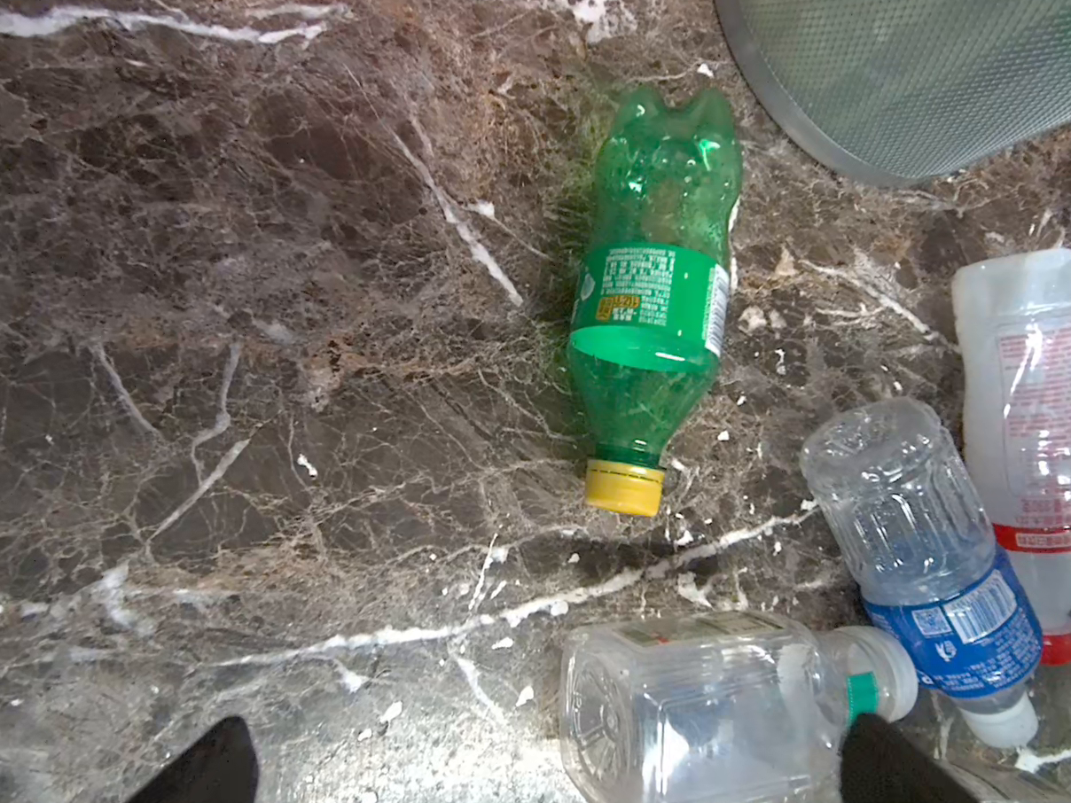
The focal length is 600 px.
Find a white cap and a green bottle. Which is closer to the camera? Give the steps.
White cap: pixel (1006, 728), depth: about 28.4 cm
Green bottle: pixel (669, 164), depth: about 22.9 cm
Compare the depths: 22.9 < 28.4
Closer: green bottle
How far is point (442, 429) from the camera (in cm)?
25.0
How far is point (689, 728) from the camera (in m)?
0.205
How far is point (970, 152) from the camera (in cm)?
29.6
